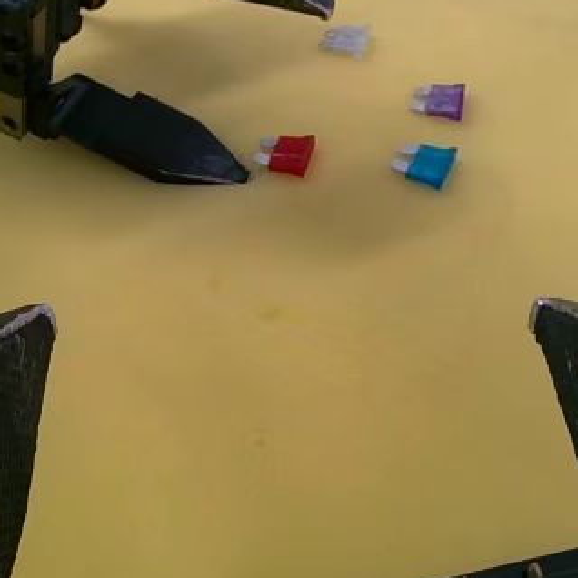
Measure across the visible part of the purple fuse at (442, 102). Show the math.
True span ≈ 1.8 cm
Opposite edges: (413, 102), (464, 102)
Apparent span = 464 − 413 = 51 px
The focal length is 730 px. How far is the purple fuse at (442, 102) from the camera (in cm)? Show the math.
Depth = focal length × true span ÷ apparent span = 730 × 1.8 ÷ 51 = 25.8 cm
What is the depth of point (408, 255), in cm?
21.2
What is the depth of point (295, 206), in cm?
22.8
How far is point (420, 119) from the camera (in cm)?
25.8
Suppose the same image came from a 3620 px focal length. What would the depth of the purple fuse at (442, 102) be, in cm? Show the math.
Depth = focal length × true span ÷ apparent span = 3620 × 1.8 ÷ 51 = 127.8 cm
